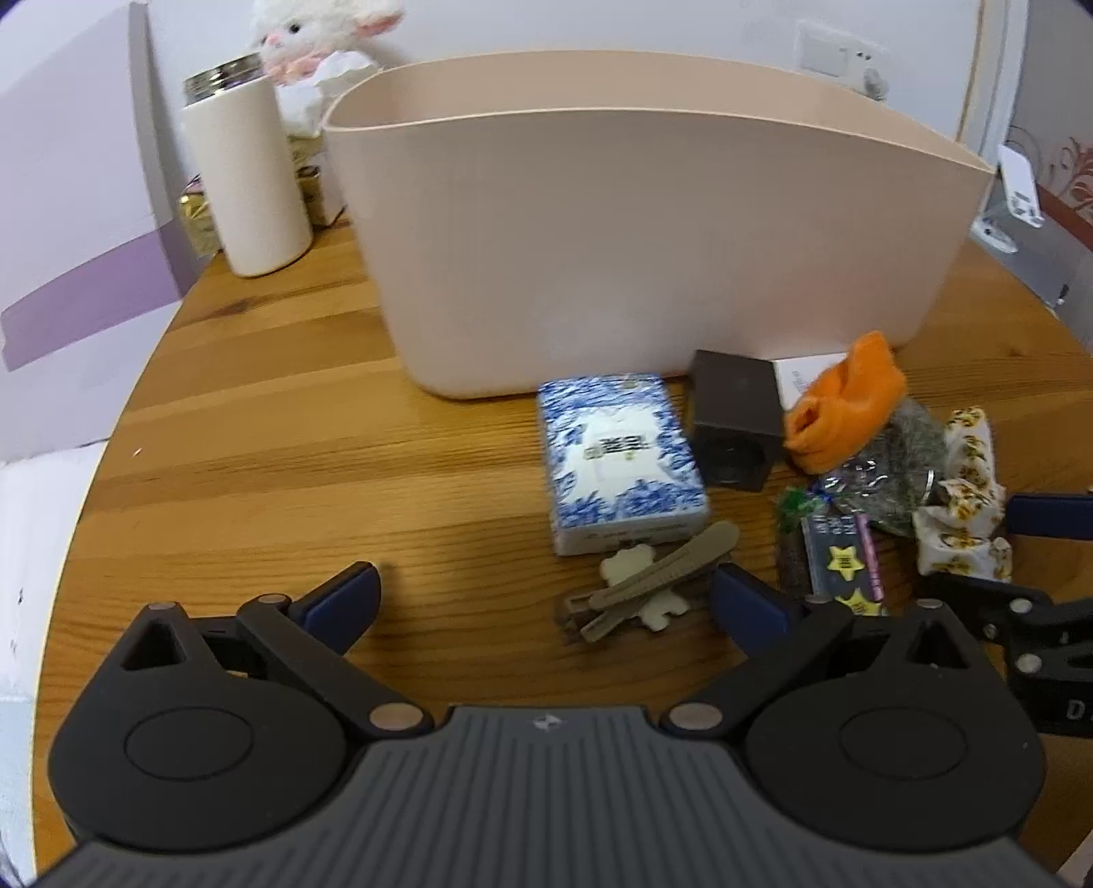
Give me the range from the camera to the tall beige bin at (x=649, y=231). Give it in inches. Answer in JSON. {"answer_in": 5.8}
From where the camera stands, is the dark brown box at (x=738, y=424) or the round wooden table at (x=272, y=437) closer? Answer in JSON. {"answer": "dark brown box"}
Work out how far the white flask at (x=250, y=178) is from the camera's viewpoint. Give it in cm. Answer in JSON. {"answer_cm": 25.0}
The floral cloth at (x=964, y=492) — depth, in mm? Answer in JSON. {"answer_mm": 133}
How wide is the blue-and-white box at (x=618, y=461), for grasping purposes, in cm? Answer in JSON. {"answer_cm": 4.8}
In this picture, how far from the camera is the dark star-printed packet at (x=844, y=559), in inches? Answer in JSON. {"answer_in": 5.2}
